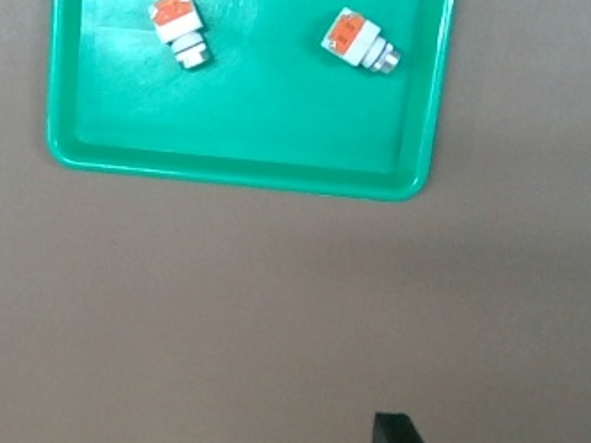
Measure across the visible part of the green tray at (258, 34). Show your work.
Actual span ≈ 33.5 cm
Endpoints: (54, 16), (445, 51)
Span in the image = √((445 - 54)² + (51 - 16)²) = 393 px
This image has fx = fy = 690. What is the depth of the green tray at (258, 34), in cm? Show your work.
Distance = focal length × actual span / span in the image = 690 × 33.5 / 393 = 58.8 cm
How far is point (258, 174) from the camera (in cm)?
61.6
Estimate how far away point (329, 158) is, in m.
0.628
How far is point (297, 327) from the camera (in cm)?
66.4
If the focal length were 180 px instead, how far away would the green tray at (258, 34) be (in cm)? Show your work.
Distance = focal length × actual span / span in the image = 180 × 33.5 / 393 = 15.3 cm
